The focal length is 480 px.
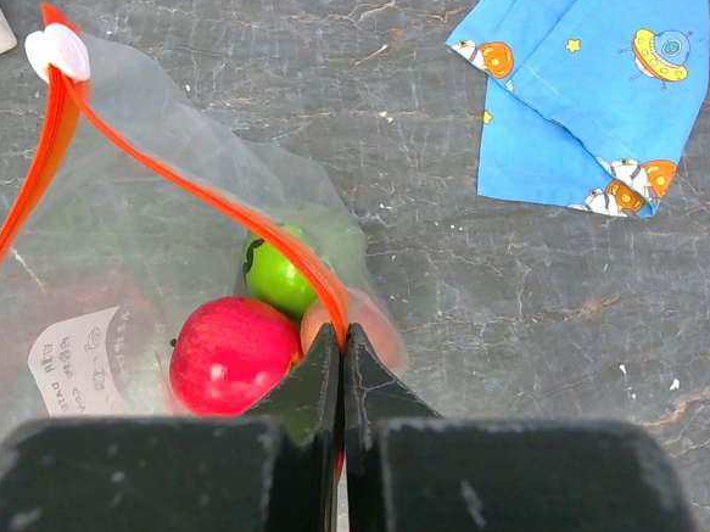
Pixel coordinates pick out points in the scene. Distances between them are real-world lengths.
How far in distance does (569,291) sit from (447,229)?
0.376 ft

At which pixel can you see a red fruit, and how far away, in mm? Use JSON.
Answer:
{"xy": [233, 353], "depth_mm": 259}

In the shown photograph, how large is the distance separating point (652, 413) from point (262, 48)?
0.444 m

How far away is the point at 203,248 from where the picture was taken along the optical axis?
0.373 metres

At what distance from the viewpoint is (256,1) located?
15.83 inches

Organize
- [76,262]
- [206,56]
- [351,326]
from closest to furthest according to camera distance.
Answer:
[351,326] → [76,262] → [206,56]

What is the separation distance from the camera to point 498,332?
0.387 meters

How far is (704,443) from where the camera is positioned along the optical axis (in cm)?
39.2

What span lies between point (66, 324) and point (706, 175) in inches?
21.61

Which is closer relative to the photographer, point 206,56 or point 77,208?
point 77,208

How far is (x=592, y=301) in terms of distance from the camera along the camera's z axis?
0.398 m

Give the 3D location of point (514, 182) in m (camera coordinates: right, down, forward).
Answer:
(0.134, -0.070, 0.402)

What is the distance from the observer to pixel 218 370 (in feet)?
0.840

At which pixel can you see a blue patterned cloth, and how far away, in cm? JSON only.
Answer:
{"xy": [592, 91], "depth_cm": 41.1}

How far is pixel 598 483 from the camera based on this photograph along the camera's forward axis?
0.104 ft

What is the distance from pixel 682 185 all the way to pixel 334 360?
1.422 feet

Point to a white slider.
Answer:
(60, 54)

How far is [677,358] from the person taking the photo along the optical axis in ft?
1.309

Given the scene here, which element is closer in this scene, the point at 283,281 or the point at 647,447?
the point at 647,447

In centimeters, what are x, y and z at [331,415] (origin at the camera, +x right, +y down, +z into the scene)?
(-0.4, 2.5, 7.9)
